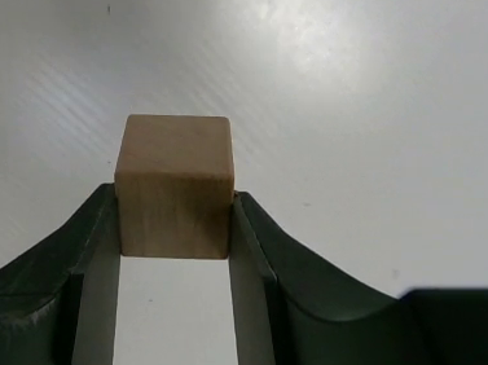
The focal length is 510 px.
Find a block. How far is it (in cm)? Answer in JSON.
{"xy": [175, 167], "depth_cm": 12.8}
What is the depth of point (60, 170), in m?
0.265
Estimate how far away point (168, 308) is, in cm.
30.6
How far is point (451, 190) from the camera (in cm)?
27.2
